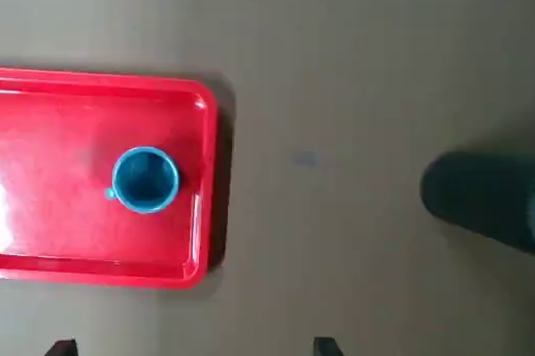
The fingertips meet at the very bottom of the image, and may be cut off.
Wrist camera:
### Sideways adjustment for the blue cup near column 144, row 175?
Left by 9.2 centimeters.

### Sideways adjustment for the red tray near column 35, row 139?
Left by 23.2 centimeters.

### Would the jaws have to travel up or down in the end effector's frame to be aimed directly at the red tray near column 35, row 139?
Up.

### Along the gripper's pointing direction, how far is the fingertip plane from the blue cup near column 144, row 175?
Roughly 37.0 centimeters.

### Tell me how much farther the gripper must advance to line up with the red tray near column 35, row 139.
Roughly 37.0 centimeters.

